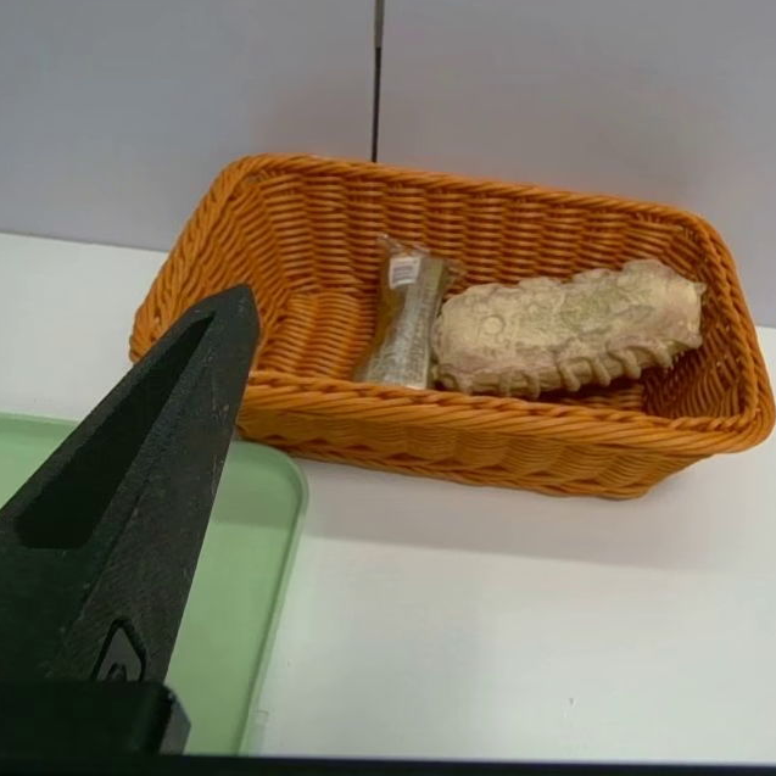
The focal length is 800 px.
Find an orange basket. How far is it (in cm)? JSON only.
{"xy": [295, 213], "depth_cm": 47.9}
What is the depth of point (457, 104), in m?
0.454
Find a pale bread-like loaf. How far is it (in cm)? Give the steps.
Position in the image: (545, 335)
Edges: (435, 352), (700, 311)
Apparent size = √((700 - 435)² + (352 - 311)²) = 268 px
Physical size ≈ 14.2 cm
Distance from the camera = focal length × physical size / apparent size = 800 × 14.2 / 268 = 42.4 cm
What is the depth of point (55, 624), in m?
0.067
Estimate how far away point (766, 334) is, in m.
0.556
